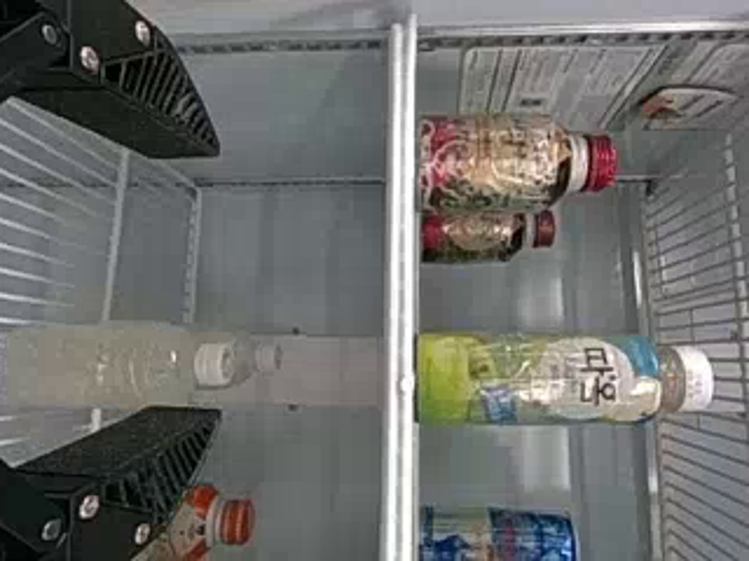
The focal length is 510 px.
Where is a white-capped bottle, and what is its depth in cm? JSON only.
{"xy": [129, 365], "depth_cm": 35.0}
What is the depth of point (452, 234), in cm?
46.5
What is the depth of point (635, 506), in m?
0.58
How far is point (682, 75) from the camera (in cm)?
38.5
